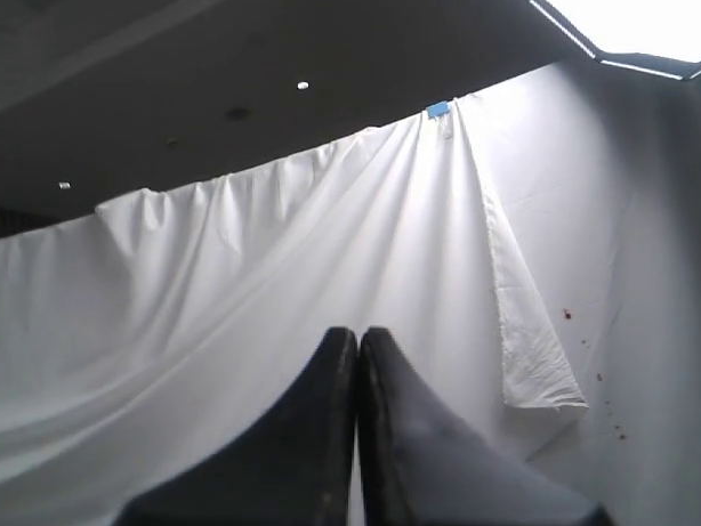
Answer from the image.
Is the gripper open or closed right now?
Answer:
The gripper looks closed, with its two dark fingers together.
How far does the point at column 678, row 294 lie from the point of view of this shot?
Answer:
113 centimetres
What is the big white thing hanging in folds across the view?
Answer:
A white cloth sheet
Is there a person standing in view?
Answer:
No, nobody is visible
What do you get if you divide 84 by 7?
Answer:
12
